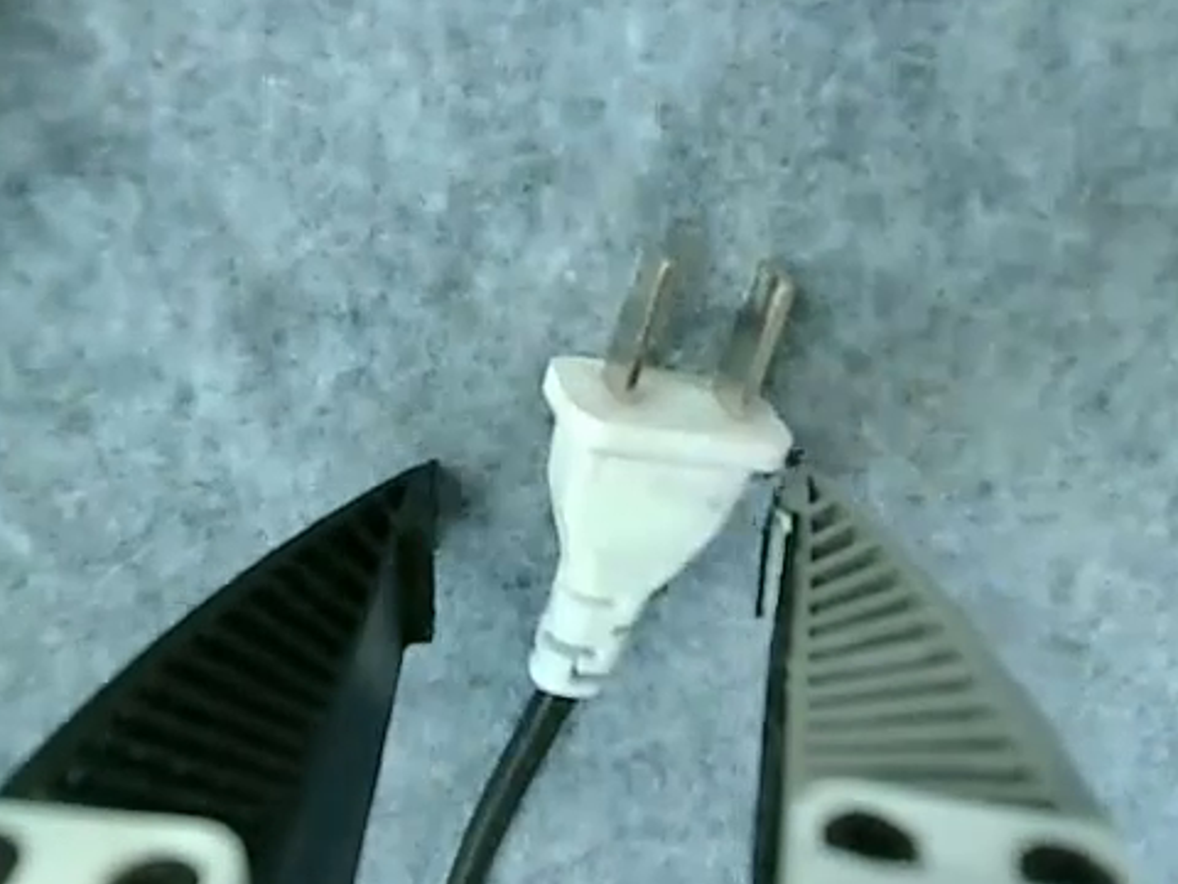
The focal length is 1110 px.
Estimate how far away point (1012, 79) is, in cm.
10.9
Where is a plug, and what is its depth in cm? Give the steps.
Position in the image: (656, 450)
Endpoints: (549, 474), (750, 483)
Span in the image = sqrt((750 - 549)^2 + (483 - 474)^2) = 201 px
True span ≈ 2.1 cm
Depth = focal length * true span / span in the image = 1110 * 2.1 / 201 = 11.6 cm
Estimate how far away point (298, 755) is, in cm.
8.8
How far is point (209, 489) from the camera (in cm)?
11.9
